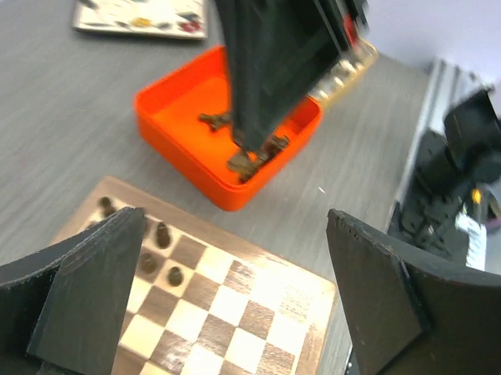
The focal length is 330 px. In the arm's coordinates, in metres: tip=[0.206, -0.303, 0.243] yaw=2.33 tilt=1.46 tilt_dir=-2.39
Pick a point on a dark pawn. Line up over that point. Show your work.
Dark pawn: pixel (175, 276)
Going straight down, the gripper lands at: (209, 309)
Error right in the image ≈ -0.035 m
Error up in the image ≈ 0.027 m
Image right, in the arm's axes = (cos(yaw), sin(yaw)) = (cos(2.33), sin(2.33)) = (-0.688, 0.725)
Image up, in the arm's axes = (-sin(yaw), cos(yaw)) = (-0.725, -0.688)
Move = error right × image right + error up × image up = -0.035 × (-0.688, 0.725) + 0.027 × (-0.725, -0.688) = (0.005, -0.044) m
New position = tip + move = (0.206, -0.303) + (0.005, -0.044) = (0.211, -0.347) m
Length of the move = √(0.005² + (-0.044)²) = 0.044 m
Lined up to begin with (within 0.02 m)? 0.044 ≥ 0.02, so no
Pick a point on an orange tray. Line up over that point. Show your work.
Orange tray: pixel (169, 106)
Going straight down, the gripper lands at: (209, 309)
Error right in the image ≈ -0.071 m
Error up in the image ≈ 0.275 m
Image right, in the arm's axes = (cos(yaw), sin(yaw)) = (cos(2.33), sin(2.33)) = (-0.688, 0.725)
Image up, in the arm's axes = (-sin(yaw), cos(yaw)) = (-0.725, -0.688)
Move = error right × image right + error up × image up = -0.071 × (-0.688, 0.725) + 0.275 × (-0.725, -0.688) = (-0.151, -0.241) m
New position = tip + move = (0.206, -0.303) + (-0.151, -0.241) = (0.055, -0.544) m
Length of the move = √((-0.151)² + (-0.241)²) = 0.284 m
Lined up to begin with (within 0.02 m)? 0.284 ≥ 0.02, so no
